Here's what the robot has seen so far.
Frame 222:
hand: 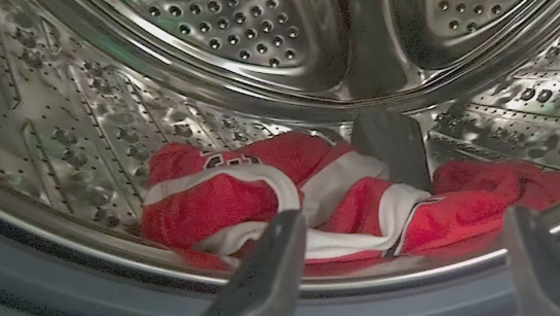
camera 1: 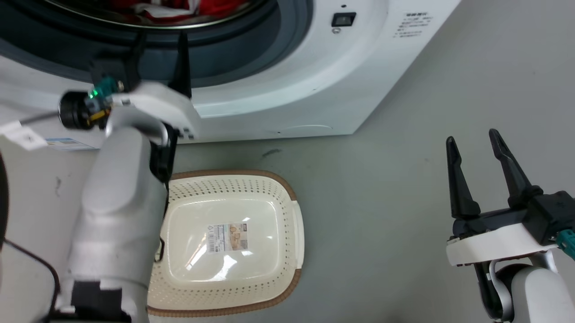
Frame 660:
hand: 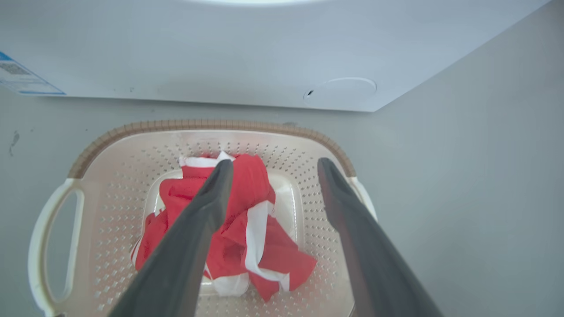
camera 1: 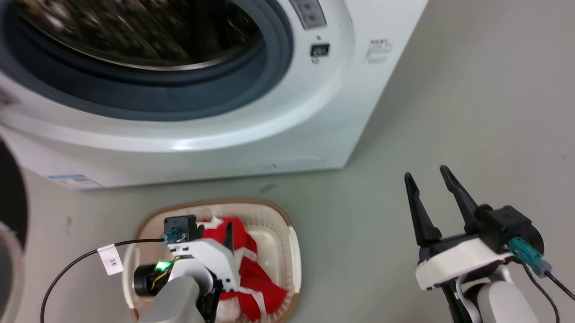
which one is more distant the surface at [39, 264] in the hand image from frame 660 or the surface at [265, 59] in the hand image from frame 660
the surface at [265, 59] in the hand image from frame 660
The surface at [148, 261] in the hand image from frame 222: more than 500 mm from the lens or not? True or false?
false
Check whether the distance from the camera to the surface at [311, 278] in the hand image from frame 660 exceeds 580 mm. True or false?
false
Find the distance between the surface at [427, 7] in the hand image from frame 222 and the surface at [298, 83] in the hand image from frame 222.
141 mm
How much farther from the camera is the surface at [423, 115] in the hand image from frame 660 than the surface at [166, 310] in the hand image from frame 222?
295 mm
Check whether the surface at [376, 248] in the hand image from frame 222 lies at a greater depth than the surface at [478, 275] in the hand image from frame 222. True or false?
true
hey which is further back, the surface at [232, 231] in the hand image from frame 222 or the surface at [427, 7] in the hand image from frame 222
the surface at [427, 7] in the hand image from frame 222
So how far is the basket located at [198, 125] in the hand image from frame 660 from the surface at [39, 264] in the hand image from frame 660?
174 mm
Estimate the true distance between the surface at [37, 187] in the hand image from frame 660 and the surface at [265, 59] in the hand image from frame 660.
409 mm
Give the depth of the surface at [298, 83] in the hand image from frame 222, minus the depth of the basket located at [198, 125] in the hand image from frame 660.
259 mm
